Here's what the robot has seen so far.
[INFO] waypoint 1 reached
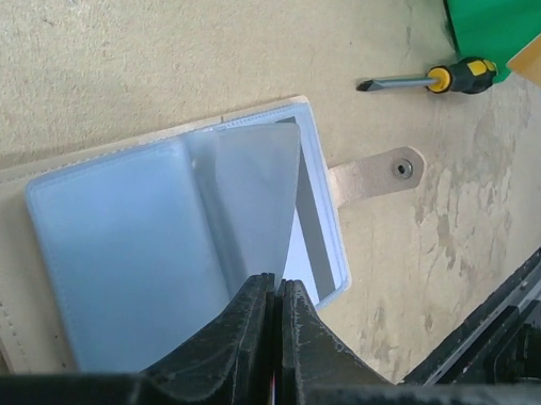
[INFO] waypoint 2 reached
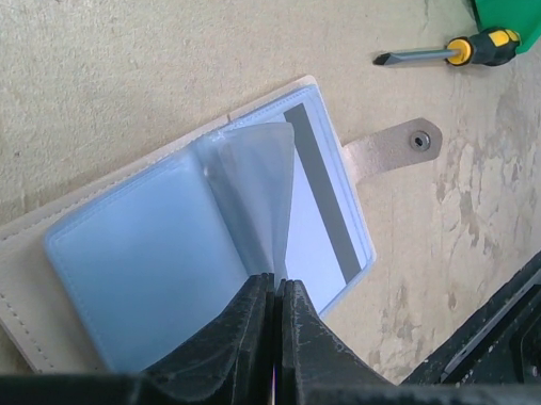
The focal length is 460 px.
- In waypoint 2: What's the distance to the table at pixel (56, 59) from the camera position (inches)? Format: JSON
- {"value_in": 5.5}
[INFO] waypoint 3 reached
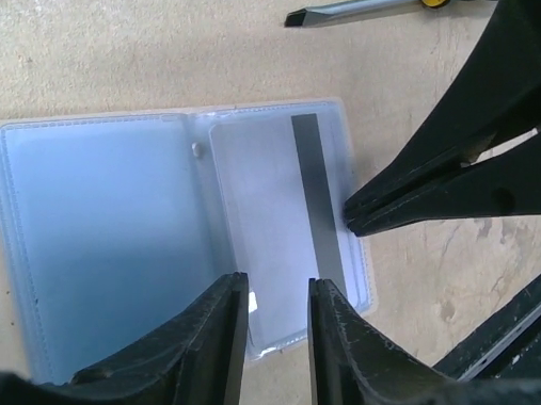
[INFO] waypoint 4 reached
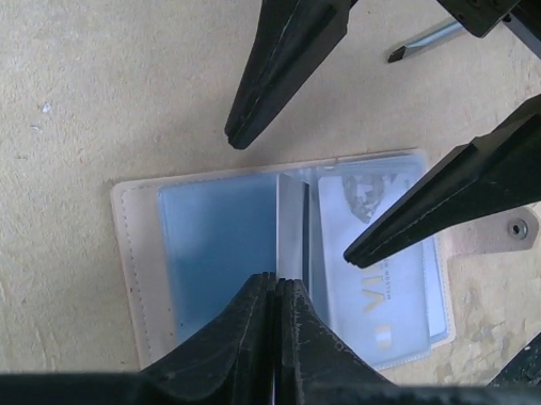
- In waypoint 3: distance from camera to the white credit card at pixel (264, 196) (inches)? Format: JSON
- {"value_in": 7.0}
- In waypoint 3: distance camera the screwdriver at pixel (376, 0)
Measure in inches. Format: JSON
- {"value_in": 8.7}
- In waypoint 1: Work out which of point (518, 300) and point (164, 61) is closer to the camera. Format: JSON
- {"value": "point (164, 61)"}
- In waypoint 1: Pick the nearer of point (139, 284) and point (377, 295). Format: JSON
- {"value": "point (139, 284)"}
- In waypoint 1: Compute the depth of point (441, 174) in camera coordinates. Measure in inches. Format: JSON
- {"value_in": 14.1}
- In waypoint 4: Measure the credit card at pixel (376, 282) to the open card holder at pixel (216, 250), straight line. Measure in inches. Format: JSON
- {"value_in": 3.0}
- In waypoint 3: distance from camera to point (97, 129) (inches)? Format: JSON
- {"value_in": 6.0}
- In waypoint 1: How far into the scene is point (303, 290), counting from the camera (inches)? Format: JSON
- {"value_in": 4.9}
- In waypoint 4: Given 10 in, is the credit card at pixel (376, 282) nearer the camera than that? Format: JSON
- {"value": true}
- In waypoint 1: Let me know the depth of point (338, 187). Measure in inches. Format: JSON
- {"value_in": 9.8}
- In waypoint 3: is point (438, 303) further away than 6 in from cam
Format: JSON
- {"value": true}
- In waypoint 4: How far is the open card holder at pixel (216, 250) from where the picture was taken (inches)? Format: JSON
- {"value_in": 7.2}
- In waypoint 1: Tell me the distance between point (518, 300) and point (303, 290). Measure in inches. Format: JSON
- {"value_in": 19.2}
